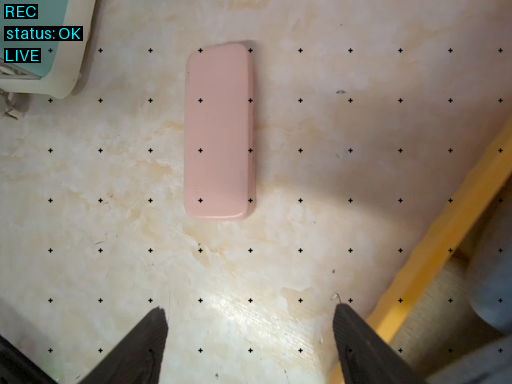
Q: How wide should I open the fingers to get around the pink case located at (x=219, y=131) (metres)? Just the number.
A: 0.071
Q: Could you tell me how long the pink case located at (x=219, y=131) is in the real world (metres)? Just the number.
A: 0.163
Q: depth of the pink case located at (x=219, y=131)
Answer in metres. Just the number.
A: 0.217
